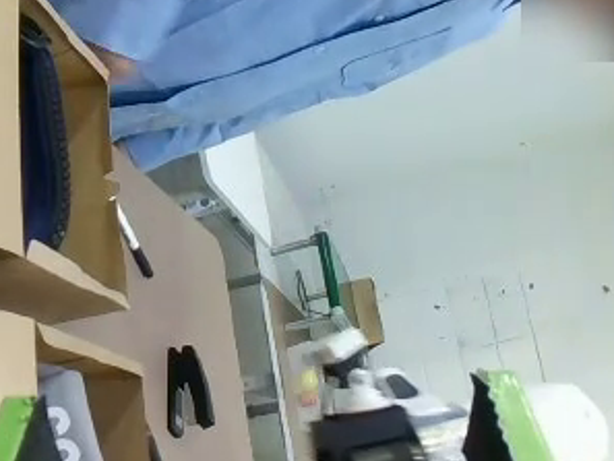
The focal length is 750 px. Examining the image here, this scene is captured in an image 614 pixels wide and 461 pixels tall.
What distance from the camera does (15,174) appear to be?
18.64 inches

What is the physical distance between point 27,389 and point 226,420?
0.723 metres

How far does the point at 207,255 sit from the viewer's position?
4.083 feet

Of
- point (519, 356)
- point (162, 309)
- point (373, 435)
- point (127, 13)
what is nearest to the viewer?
point (373, 435)

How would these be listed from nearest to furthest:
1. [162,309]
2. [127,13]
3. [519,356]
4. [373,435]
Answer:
[373,435]
[127,13]
[162,309]
[519,356]

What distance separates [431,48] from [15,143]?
581 mm

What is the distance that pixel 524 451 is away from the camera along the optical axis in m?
0.114

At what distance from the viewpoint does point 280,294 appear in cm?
226.2

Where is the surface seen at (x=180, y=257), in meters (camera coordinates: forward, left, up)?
(1.081, 0.183, -0.040)

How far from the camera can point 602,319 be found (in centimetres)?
383.2

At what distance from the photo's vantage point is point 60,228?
583 mm

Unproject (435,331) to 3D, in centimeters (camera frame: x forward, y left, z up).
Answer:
(392.1, -68.2, -53.8)

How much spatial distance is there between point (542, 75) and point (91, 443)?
12.037 ft

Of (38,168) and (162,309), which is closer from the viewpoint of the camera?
(38,168)

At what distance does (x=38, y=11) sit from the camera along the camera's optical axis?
23.22 inches

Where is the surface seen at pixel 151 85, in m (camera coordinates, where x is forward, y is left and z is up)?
(0.868, 0.184, 0.172)

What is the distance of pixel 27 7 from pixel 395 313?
11.603ft

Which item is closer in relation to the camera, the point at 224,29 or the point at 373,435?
the point at 373,435

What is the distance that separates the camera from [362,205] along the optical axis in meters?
4.269

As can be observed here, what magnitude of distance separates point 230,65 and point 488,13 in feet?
1.074

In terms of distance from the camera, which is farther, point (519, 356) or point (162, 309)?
point (519, 356)

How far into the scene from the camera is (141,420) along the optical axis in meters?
0.608

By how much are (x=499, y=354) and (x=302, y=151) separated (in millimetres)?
1543
